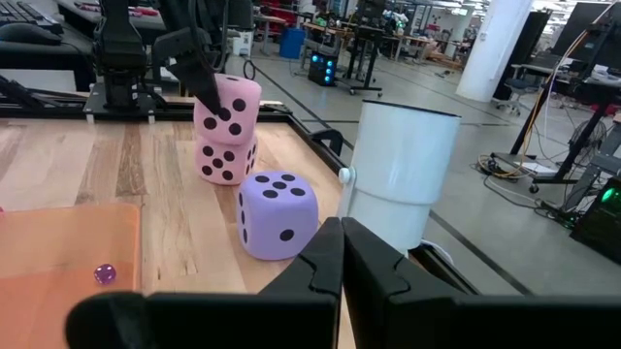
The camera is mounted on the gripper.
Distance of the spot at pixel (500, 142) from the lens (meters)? 3.854 m
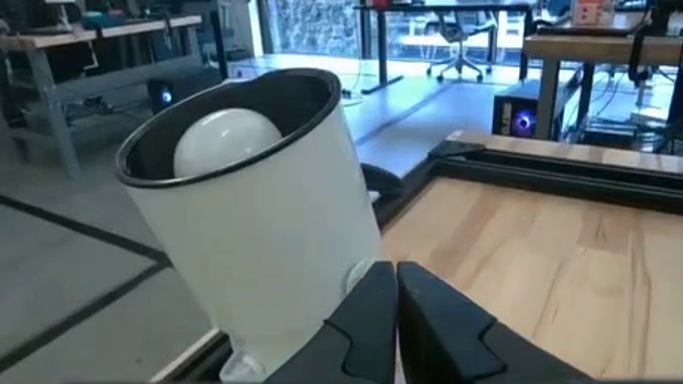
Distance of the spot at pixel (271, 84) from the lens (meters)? 0.258 m
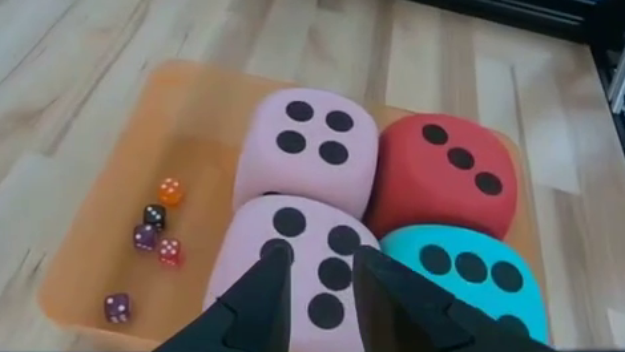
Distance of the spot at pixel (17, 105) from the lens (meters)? 0.329 m
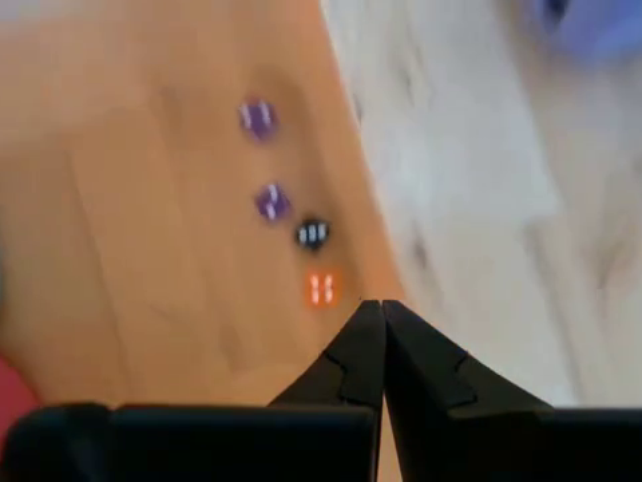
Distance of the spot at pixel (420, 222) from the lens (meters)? 0.208 m
